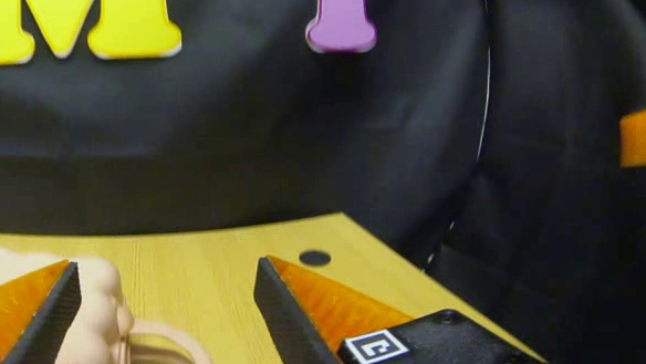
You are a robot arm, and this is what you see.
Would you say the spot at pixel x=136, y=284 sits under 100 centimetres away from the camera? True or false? true
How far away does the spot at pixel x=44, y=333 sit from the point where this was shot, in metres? It's 0.069 metres away.
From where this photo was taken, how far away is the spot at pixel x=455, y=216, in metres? 0.866 metres or so.
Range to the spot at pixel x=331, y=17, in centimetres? Looks like 53.0 centimetres.
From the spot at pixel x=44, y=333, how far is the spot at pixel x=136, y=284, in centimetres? Estimated: 40.5 centimetres.
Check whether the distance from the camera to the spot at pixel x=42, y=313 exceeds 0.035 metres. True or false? true
